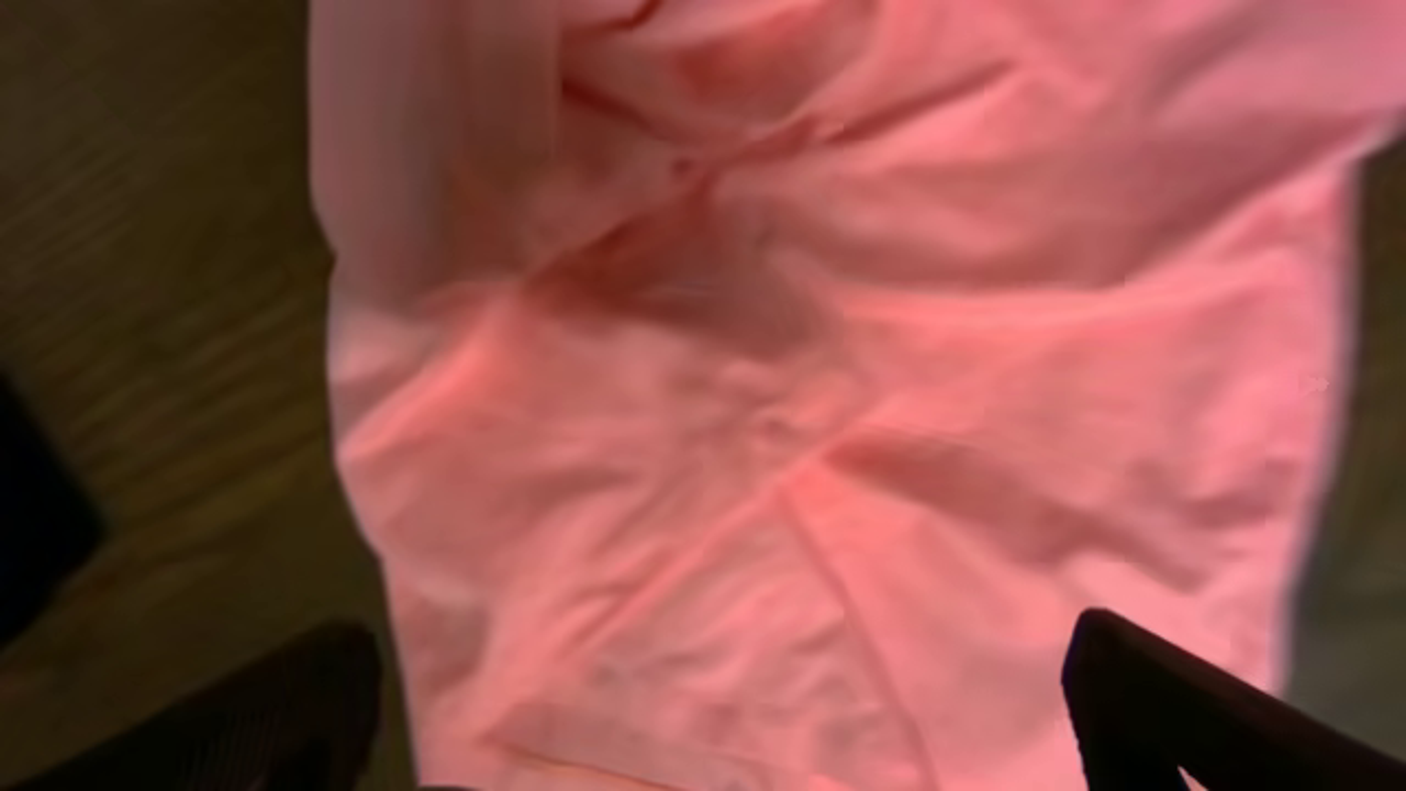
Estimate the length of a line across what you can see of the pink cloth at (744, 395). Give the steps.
True size: about 33.6 cm
Edges: (332, 395), (1341, 395)
Size in the image = 1341 - 332 = 1009 px
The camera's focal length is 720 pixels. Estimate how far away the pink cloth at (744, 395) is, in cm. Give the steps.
Distance = focal length * true size / size in the image = 720 * 33.6 / 1009 = 24.0 cm
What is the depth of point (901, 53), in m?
0.232
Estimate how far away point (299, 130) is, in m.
0.241
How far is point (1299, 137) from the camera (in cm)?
22.8
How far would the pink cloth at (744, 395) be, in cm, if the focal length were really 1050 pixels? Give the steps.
Distance = focal length * true size / size in the image = 1050 * 33.6 / 1009 = 35.0 cm
